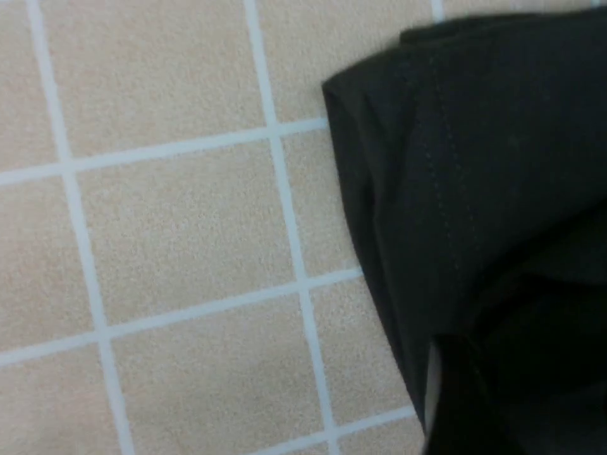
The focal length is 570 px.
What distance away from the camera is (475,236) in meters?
0.14

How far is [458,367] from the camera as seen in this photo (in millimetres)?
98

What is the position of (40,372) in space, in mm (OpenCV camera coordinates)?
(-58, 32, 130)

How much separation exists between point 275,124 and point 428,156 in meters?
0.04

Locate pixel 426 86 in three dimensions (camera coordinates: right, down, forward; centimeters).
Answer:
(2.8, -3.3, 13.1)

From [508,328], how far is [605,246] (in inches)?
1.21

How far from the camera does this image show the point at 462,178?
136 millimetres

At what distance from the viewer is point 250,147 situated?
0.14 meters

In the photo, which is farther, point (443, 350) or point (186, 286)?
point (186, 286)

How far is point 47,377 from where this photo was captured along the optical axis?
5.11 inches

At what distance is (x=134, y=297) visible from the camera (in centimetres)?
13.3

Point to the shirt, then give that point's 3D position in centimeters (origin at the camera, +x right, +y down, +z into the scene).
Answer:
(523, 157), at (5.4, -1.7, 13.7)

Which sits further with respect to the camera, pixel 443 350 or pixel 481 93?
pixel 481 93

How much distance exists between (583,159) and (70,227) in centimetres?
12.3

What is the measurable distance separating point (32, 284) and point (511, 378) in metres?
0.11

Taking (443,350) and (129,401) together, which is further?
(129,401)

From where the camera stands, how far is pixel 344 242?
0.465ft

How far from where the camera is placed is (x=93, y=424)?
132 mm
